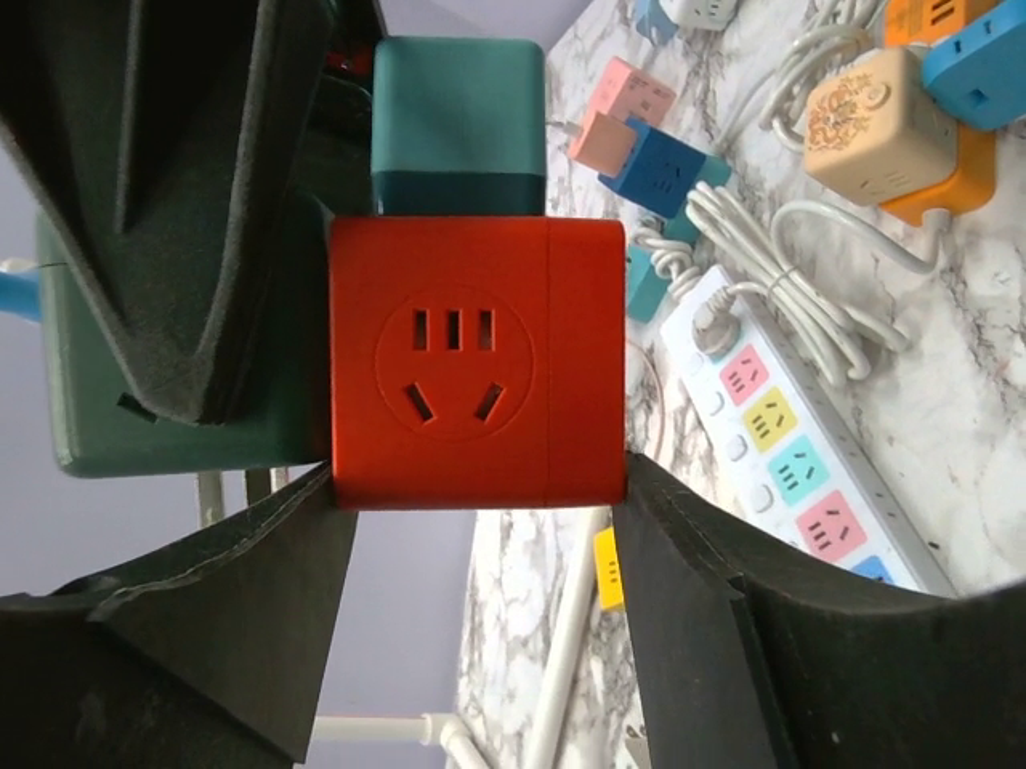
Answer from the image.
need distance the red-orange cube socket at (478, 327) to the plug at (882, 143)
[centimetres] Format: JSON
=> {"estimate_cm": 29.5}
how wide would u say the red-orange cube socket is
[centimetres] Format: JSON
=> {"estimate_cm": 5.8}
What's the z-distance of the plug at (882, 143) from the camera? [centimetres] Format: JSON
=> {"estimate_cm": 31.7}
